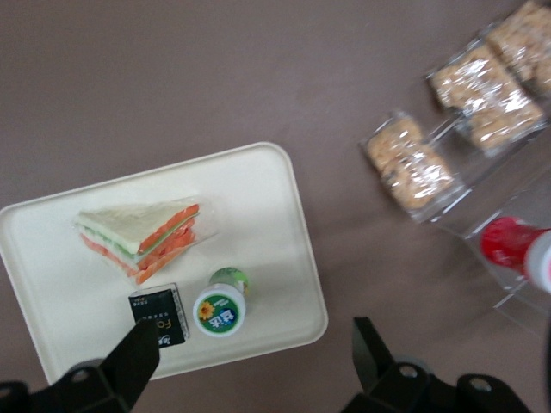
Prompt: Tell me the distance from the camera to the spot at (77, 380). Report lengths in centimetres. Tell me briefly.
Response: About 9.3 centimeters.

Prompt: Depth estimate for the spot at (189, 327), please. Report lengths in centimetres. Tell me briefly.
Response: 44.2 centimeters.

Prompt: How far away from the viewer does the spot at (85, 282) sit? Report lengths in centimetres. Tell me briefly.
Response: 43.2 centimeters, roughly.

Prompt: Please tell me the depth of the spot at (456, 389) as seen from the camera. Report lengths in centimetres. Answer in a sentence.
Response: Its depth is about 9.4 centimeters.

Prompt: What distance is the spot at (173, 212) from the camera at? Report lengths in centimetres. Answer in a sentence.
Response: I'd estimate 38.3 centimeters.

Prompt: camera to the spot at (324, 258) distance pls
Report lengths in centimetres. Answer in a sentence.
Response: The camera is 43.1 centimeters from the spot at (324, 258).

